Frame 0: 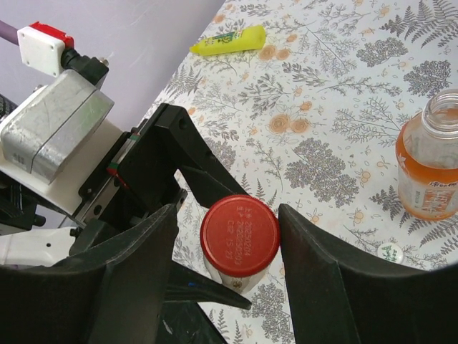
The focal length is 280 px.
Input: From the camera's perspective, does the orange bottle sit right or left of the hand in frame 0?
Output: right
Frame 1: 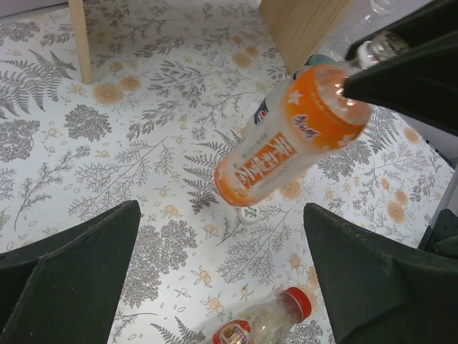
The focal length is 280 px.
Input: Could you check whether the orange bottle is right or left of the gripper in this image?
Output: right
